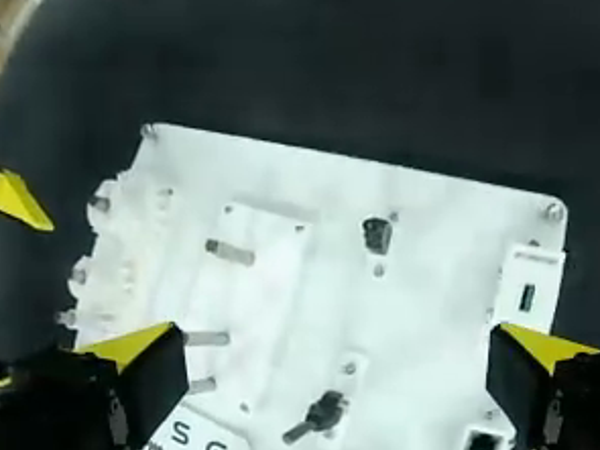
Input: Depth of the surface at (334,143) from the viewer? Answer in cm. Write numbers in words.
Output: Twenty-six centimetres.
Input: checking depth order, the surface at (121,347) or the surface at (405,133) nearer the camera?
Output: The surface at (121,347).
Input: the surface at (318,58) further from lens than the surface at (17,229)
Output: No.
Input: How far away does the surface at (261,121) sit from the point where this was shot? Answer in cm. Write numbers in words.
Output: Twenty-nine centimetres.
Input: Under 81 centimetres from the camera, the surface at (200,21)?
Output: Yes.
